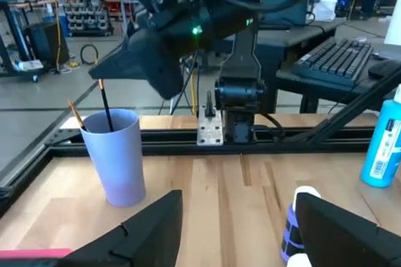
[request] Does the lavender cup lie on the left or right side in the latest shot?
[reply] left
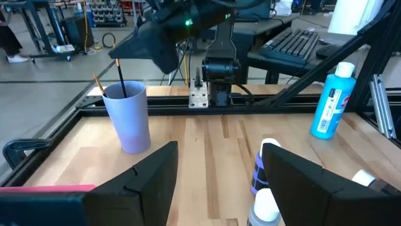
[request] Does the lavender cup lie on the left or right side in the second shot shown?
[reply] left
